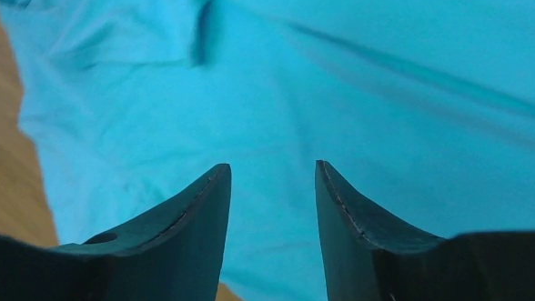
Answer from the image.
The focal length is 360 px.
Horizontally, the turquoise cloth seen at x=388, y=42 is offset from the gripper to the right.
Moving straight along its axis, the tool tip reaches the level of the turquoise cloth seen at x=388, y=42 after 4.0 in.
